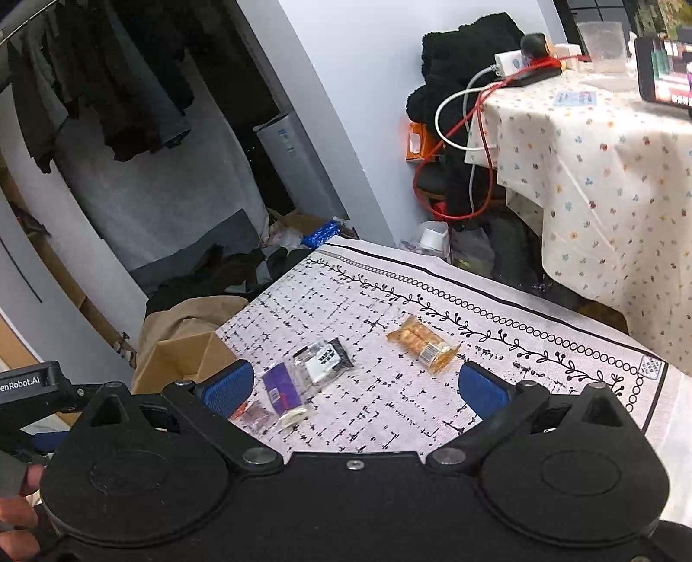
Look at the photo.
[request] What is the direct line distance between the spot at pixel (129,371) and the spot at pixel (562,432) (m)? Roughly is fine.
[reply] about 1.93 m
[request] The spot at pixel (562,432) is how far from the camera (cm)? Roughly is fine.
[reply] about 5 cm
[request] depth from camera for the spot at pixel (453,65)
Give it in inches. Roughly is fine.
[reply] about 29 in
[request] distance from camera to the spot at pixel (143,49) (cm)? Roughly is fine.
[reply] about 87 cm
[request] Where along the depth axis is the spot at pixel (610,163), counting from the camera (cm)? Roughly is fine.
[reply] about 20 cm
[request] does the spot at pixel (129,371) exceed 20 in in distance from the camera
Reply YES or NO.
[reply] YES
